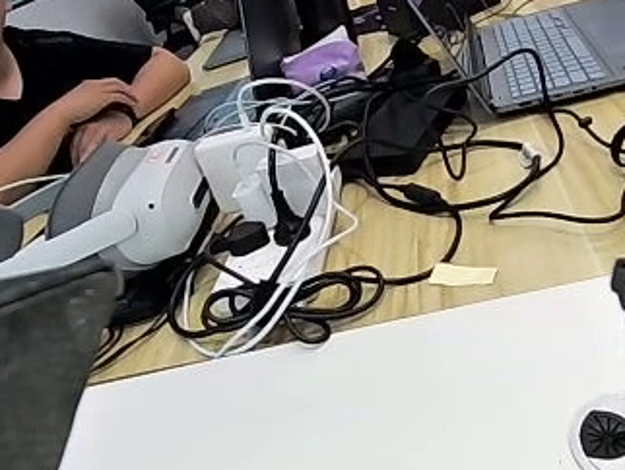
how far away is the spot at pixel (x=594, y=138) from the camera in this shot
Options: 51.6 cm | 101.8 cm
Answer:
51.6 cm
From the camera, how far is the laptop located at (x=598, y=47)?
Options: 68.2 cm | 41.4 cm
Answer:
68.2 cm
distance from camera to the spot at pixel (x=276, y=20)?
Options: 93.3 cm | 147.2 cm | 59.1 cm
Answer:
93.3 cm
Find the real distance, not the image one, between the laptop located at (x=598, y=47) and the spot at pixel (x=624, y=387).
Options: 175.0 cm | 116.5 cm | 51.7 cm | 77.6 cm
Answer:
51.7 cm
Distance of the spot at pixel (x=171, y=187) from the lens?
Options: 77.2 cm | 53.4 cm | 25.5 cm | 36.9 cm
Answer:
53.4 cm
